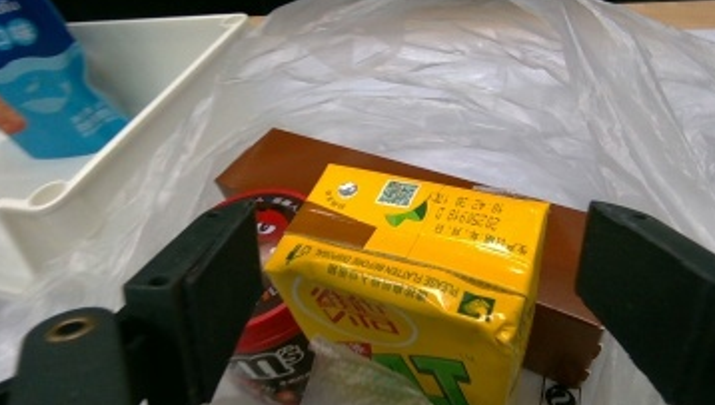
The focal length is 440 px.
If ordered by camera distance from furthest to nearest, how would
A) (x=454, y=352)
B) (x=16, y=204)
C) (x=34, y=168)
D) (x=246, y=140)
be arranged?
(x=34, y=168), (x=246, y=140), (x=16, y=204), (x=454, y=352)

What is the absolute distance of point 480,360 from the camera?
0.313 ft

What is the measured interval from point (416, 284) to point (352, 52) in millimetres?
162

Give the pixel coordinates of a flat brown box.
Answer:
(294, 166)

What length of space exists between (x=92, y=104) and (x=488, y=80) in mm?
307

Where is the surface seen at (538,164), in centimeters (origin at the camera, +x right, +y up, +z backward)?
(11.0, 2.3, -25.8)

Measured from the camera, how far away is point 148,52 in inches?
14.05

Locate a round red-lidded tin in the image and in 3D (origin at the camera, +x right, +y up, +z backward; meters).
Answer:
(268, 328), at (-0.029, -0.041, -0.143)

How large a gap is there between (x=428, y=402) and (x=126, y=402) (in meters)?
0.101

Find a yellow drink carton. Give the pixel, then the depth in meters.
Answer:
(414,300), 0.093 meters

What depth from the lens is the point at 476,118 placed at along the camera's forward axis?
0.268 metres

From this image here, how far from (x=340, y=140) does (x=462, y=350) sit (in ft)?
0.681

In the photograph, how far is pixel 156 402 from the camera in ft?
0.230

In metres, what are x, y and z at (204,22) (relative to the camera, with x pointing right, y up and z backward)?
(-0.111, 0.131, -0.323)

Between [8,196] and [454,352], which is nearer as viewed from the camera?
[454,352]

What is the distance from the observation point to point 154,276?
0.068m

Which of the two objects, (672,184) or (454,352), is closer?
(454,352)

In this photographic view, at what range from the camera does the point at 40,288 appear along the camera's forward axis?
205mm

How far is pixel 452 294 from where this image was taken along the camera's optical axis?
3.62 inches

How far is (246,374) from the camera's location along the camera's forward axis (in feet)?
0.540
